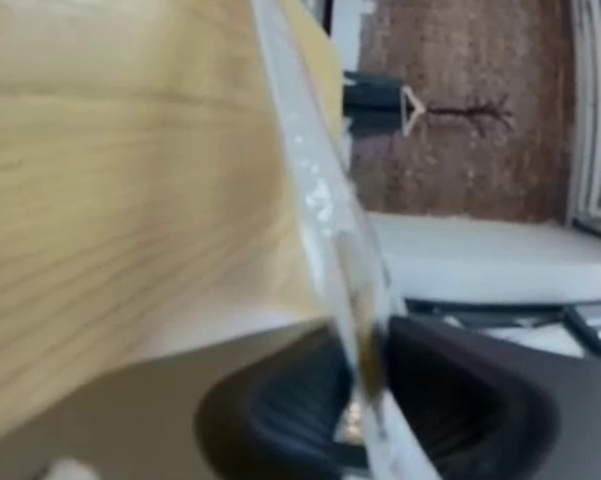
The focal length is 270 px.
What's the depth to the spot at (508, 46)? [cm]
Roughly 163.7 cm from the viewpoint.
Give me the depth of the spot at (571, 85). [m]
Around 1.508 m.
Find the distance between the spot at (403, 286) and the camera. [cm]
Approximately 147.7 cm.
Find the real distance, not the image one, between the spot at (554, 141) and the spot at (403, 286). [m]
~2.170 m
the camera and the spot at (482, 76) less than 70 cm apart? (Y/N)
N.
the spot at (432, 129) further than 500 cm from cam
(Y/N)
N.
